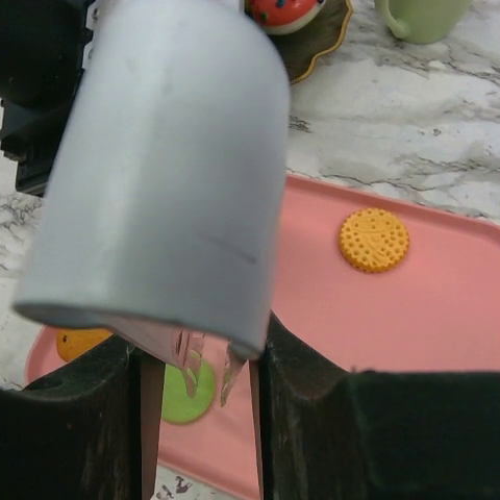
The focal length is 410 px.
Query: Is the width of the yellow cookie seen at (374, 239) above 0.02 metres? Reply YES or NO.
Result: YES.
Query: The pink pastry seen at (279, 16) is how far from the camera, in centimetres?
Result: 36.4 centimetres.
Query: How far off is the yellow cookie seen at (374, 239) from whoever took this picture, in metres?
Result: 0.289 metres.
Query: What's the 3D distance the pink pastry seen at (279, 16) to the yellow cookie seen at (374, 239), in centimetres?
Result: 22.4 centimetres.
